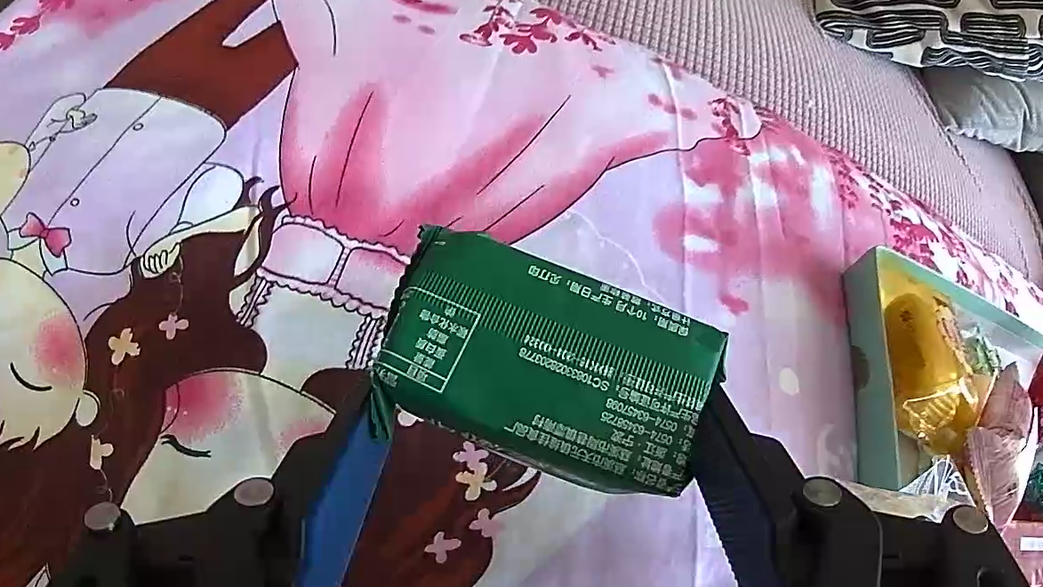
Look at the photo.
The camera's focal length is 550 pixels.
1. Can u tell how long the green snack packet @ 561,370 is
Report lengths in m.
roughly 0.065 m
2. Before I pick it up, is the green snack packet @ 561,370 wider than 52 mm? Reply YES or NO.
NO
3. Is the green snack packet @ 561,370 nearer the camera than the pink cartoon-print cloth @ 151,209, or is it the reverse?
the green snack packet
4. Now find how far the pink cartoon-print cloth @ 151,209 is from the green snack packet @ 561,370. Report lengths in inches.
roughly 6.8 in
